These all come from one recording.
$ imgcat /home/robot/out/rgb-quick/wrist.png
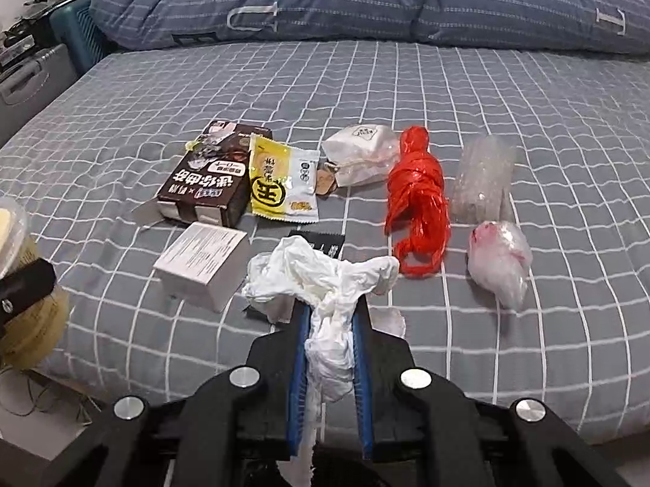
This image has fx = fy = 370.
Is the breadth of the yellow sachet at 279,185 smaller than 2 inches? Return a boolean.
False

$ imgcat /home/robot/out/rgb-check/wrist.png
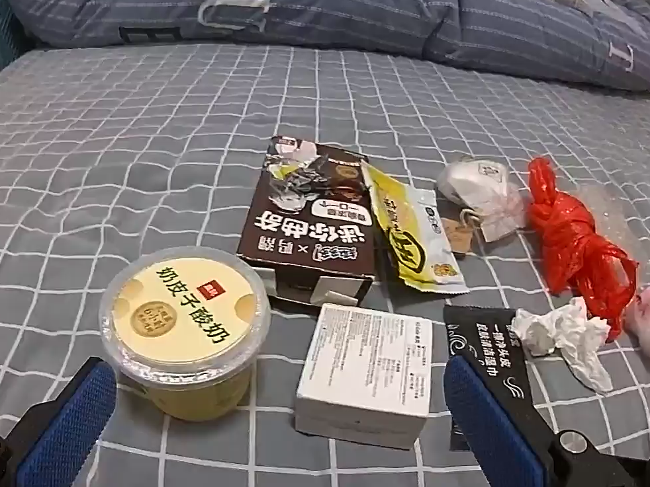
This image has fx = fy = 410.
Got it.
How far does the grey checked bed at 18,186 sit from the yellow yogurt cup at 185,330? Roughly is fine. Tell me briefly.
Close to 14 inches.

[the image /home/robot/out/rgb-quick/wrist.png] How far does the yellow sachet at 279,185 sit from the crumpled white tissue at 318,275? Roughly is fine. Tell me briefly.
Best guess: 12 inches.

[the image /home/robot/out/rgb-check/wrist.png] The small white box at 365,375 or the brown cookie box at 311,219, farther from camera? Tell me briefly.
It would be the brown cookie box.

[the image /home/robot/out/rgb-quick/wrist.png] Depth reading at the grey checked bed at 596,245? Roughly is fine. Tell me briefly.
Maybe 14 inches.

